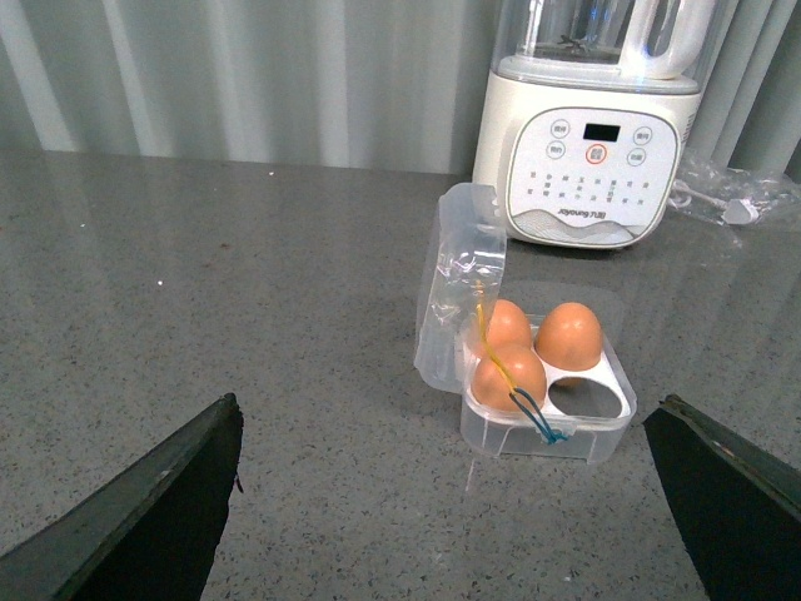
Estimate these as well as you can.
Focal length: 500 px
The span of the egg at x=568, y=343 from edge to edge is 1.6 inches.
